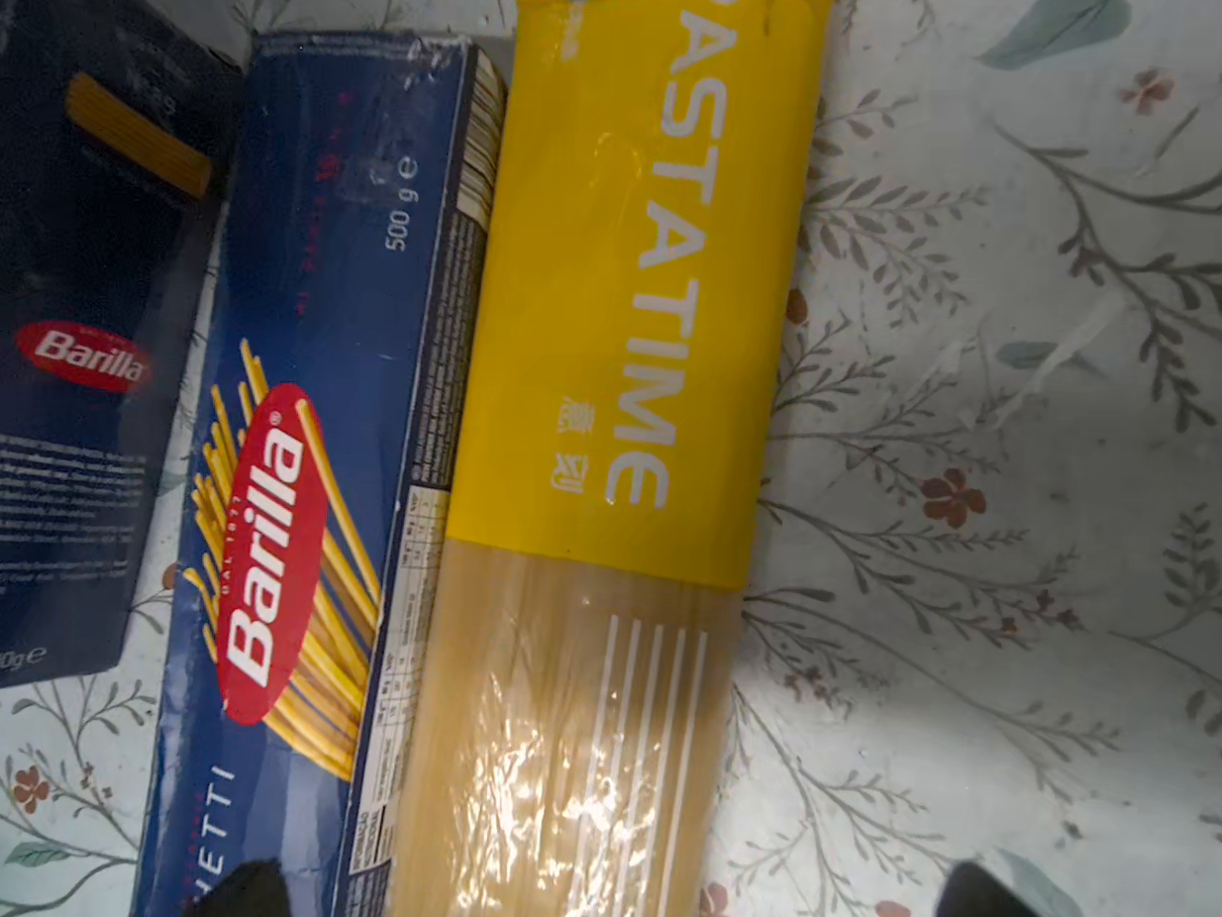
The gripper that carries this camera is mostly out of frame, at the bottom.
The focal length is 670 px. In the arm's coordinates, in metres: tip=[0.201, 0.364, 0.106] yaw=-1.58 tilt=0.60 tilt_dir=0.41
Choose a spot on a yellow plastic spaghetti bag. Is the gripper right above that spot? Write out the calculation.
Yellow plastic spaghetti bag: pixel (601, 353)
Spot straight below the gripper: (685, 763)
Offset right in the picture ≈ -0.018 m
Offset up in the picture ≈ 0.095 m
Picture right, in the arm's axes = (cos(yaw), sin(yaw)) = (cos(-1.58), sin(-1.58)) = (-0.009, -1.000)
Picture up, in the arm's axes = (-sin(yaw), cos(yaw)) = (1.000, -0.009)
Move = offset right * picture right + offset up * picture up = -0.018 * (-0.009, -1.000) + 0.095 * (1.000, -0.009) = (0.095, 0.017) m
New position = tip + move = (0.201, 0.364) + (0.095, 0.017) = (0.296, 0.381) m
Distance to move = sqrt(0.095^2 + 0.017^2) = 0.097 m
Lined up (within 0.02 m)? 0.097 >= 0.02, so no
